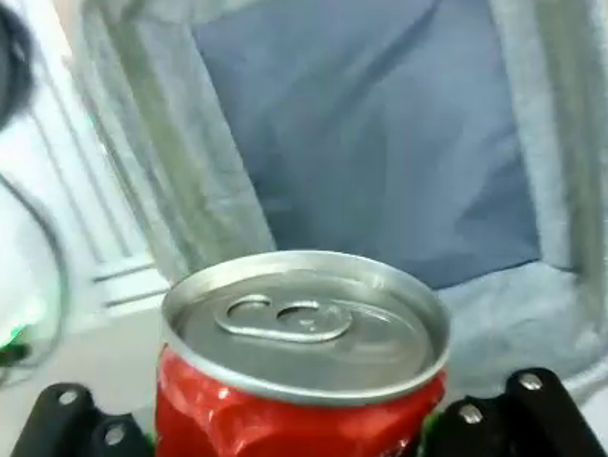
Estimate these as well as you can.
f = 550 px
- Which is the more faraway one, the red can at (295,402) or point (216,223)?
- Point (216,223) is more distant.
- What depth does the camera see point (523,74) at in millimeters?
- Estimated at 289 mm.
- Which one is more distant from the lens: point (122,370) or point (520,49)?
- Point (122,370) is the more distant one.
- If you measured from the camera, would point (578,358) or point (87,262) be closer?
- Point (578,358), by the look of it.
- Find the depth of point (203,135). Answer in millimeters.
- Around 310 mm.
- Taking depth into account, what's the distance between the red can at (295,402) and point (523,74) in millimeters?
- Around 258 mm.
